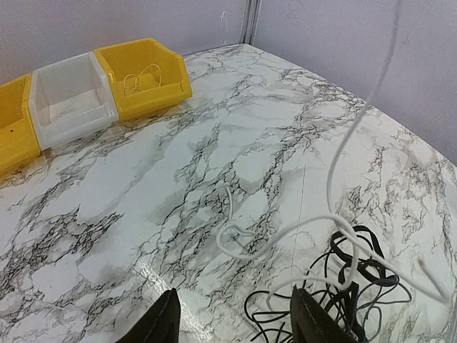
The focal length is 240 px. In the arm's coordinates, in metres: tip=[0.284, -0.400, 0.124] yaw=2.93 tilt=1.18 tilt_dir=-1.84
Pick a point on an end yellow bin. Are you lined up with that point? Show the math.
End yellow bin: at (24, 146)
Where the gripper would land if lowered vertically: (217, 329)
Gap right in the image ≈ -0.268 m
Gap up in the image ≈ 0.164 m
Image right, in the arm's axes = (cos(yaw), sin(yaw)) = (cos(2.93), sin(2.93)) = (-0.978, 0.210)
Image up, in the arm's axes = (-sin(yaw), cos(yaw)) = (-0.210, -0.978)
Move = gap right × image right + gap up × image up = -0.268 × (-0.978, 0.210) + 0.164 × (-0.210, -0.978) = (0.228, -0.217) m
Target = tip + move = (0.284, -0.400) + (0.228, -0.217) = (0.512, -0.617) m
Distance to move = √(0.228² + (-0.217)²) = 0.315 m
Lined up (within 0.02 m)? 0.315 ≥ 0.02, so no
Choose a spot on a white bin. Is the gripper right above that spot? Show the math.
White bin: at (72, 105)
Where the gripper would land if lowered vertically: (217, 329)
Gap right in the image ≈ -0.280 m
Gap up in the image ≈ 0.314 m
Image right, in the arm's axes = (cos(yaw), sin(yaw)) = (cos(2.93), sin(2.93)) = (-0.978, 0.210)
Image up, in the arm's axes = (-sin(yaw), cos(yaw)) = (-0.210, -0.978)
Move = gap right × image right + gap up × image up = -0.280 × (-0.978, 0.210) + 0.314 × (-0.210, -0.978) = (0.208, -0.366) m
Target = tip + move = (0.284, -0.400) + (0.208, -0.366) = (0.492, -0.766) m
Distance to move = √(0.208² + (-0.366)²) = 0.421 m
Lined up (within 0.02 m)? 0.421 ≥ 0.02, so no
